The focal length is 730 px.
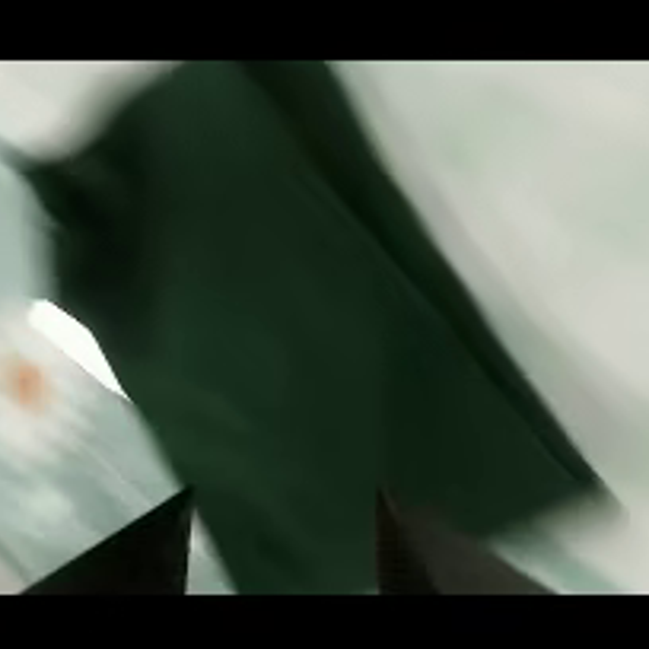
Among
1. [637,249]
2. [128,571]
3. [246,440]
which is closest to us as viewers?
[128,571]

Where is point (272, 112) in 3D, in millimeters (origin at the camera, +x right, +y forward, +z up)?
(-24, 342, 98)

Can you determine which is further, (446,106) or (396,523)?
(446,106)

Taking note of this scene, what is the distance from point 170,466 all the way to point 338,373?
0.133 meters

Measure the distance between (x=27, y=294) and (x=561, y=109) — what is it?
0.336 m

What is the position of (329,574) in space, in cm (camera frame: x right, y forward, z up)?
(0.3, 36.7, -12.8)

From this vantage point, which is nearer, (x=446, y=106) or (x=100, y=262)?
(x=446, y=106)

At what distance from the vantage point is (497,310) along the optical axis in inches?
11.83

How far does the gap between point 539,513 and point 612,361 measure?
72 millimetres

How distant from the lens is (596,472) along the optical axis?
291 mm

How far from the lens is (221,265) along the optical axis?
0.371 m

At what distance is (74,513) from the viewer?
47.0cm

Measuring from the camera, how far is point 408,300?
321 mm

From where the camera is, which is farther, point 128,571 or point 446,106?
point 446,106

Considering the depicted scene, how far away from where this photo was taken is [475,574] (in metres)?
0.140

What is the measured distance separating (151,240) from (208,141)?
0.213 ft

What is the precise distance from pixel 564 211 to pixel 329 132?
108 millimetres

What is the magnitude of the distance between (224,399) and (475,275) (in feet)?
0.501

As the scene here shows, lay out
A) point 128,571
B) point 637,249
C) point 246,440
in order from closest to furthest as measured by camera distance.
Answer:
point 128,571 < point 637,249 < point 246,440

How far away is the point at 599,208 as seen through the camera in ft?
0.898

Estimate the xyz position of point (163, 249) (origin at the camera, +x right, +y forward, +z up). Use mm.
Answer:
(-86, 390, 40)

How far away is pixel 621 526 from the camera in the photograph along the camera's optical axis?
290 mm

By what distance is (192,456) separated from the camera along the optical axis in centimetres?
40.4
